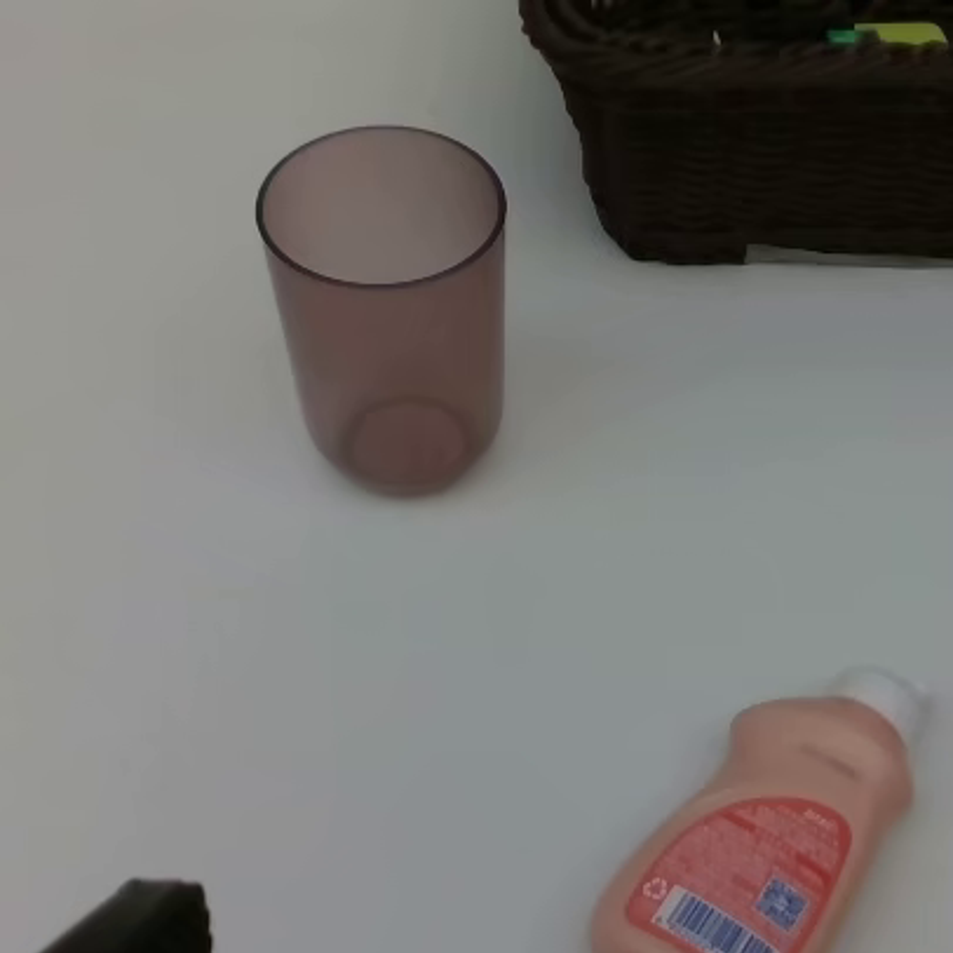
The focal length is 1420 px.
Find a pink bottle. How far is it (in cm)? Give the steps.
Location: (719, 916)
Endpoints: (699, 793), (851, 895)
Span in pixels = √((851 - 699)² + (895 - 793)²) = 183 px
Actual span ≈ 4.6 cm
Distance = focal length × actual span / span in pixels = 1420 × 4.6 / 183 = 35.7 cm
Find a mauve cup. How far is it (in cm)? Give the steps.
Location: (381, 221)
Endpoints: (381, 127), (381, 491)
Span in pixels = 491 - 127 = 364 px
Actual span ≈ 11.2 cm
Distance = focal length × actual span / span in pixels = 1420 × 11.2 / 364 = 43.7 cm
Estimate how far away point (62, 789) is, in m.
0.40
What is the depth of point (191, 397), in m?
0.48
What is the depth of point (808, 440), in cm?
48.9
